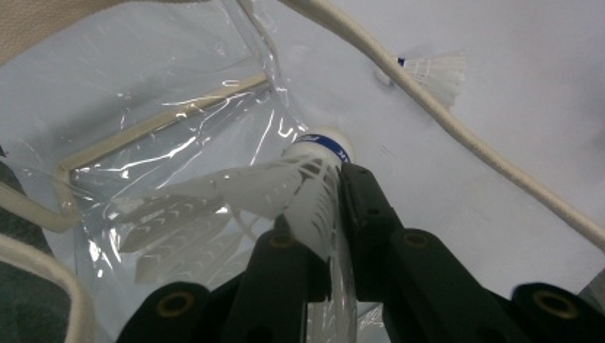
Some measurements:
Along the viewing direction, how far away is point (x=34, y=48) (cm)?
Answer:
26.3
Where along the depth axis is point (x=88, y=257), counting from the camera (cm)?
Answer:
24.0
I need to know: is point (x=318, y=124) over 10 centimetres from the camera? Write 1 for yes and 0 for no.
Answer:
1
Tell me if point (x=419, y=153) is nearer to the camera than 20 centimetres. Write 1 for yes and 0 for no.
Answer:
0
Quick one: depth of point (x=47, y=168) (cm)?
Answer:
24.6
